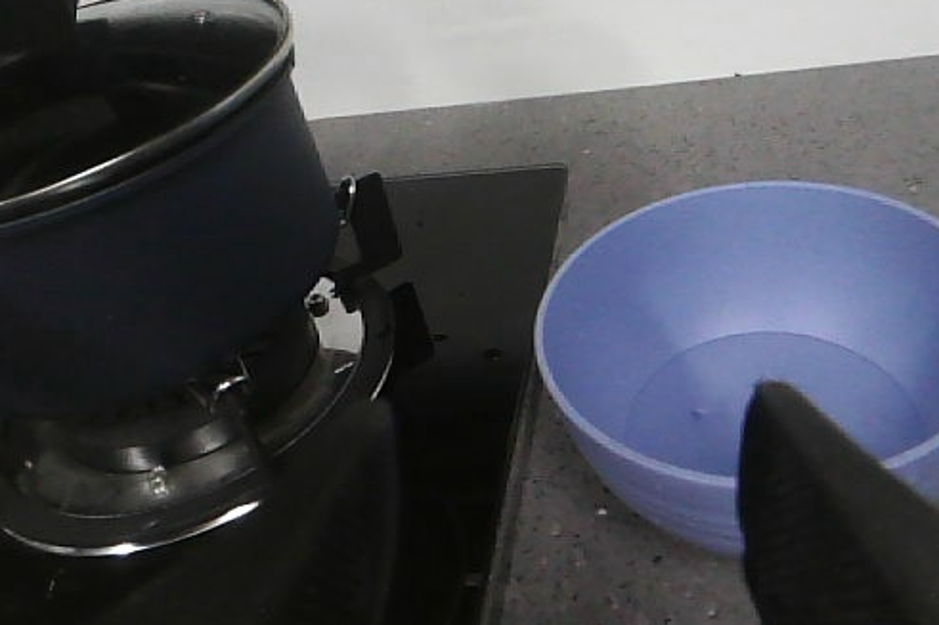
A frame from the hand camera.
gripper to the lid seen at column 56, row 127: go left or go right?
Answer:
Left for the lid seen at column 56, row 127.
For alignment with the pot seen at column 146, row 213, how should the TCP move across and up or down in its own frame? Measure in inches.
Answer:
In the gripper frame, pointing the fingers straight at the pot seen at column 146, row 213 calls for a shift of 5.2 inches to the left and 1.4 inches down.
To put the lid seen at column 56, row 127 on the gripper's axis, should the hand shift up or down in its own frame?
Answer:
In gripper coordinates, the vertical direction toward the lid seen at column 56, row 127 is down.
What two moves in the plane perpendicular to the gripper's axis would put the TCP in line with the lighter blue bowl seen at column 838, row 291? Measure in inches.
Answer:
Move the gripper 4.2 inches to the right and 3.5 inches down.
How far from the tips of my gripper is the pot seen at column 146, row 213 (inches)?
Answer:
That's about 8.9 inches.
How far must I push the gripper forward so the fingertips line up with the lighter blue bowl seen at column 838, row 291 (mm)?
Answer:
Something like 229 millimeters.
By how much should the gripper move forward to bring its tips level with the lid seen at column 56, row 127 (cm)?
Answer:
26.0 centimeters ahead.
